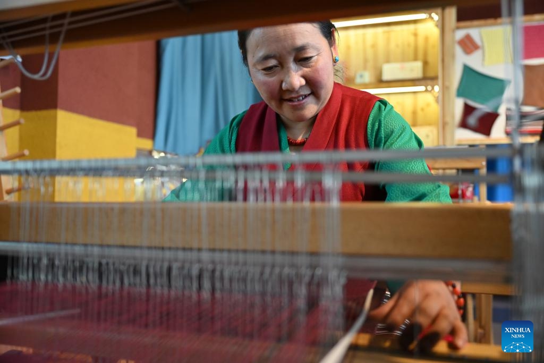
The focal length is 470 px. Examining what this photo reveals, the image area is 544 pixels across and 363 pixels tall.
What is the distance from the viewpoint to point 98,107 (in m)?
2.68

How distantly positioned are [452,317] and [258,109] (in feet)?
2.35

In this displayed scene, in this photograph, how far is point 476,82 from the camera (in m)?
3.14

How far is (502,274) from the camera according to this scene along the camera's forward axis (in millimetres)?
442

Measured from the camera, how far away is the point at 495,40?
309cm

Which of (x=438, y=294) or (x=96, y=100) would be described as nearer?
(x=438, y=294)

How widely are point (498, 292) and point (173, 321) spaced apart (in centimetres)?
73

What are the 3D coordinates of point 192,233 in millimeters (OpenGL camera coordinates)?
(-94, -61, -555)

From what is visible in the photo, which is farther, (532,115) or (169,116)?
(169,116)

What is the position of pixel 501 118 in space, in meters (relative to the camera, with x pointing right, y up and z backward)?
(1.51, 0.42, -3.11)

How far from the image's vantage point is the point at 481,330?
1127mm

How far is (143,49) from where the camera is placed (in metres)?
3.23

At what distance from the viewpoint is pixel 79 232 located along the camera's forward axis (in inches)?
24.1

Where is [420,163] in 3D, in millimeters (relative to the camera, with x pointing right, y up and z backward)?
(285, 34, -905)

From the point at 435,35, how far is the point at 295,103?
2.61 meters

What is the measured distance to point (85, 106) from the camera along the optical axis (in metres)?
2.58

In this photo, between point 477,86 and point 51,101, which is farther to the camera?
point 477,86

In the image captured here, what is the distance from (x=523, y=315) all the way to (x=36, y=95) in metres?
2.51

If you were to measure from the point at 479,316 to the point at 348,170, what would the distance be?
2.50 ft

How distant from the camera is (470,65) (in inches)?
123

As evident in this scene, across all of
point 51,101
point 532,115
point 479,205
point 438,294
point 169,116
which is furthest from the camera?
point 169,116

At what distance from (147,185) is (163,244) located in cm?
12

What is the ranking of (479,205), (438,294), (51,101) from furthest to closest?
(51,101) → (438,294) → (479,205)
